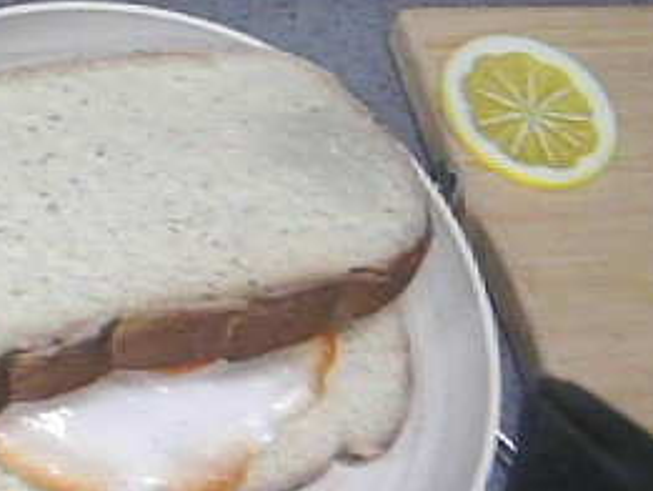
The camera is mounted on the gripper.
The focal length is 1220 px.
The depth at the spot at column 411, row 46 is 40.9 centimeters.
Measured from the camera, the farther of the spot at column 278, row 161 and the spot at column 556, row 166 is the spot at column 556, row 166.
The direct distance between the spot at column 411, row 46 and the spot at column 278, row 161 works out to 10.0 centimeters.
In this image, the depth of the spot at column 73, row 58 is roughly 34.4 centimeters.
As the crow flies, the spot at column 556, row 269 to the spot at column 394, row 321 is 6.1 centimeters.
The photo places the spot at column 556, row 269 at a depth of 37.7 centimeters.
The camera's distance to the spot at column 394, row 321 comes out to 34.5 centimeters.
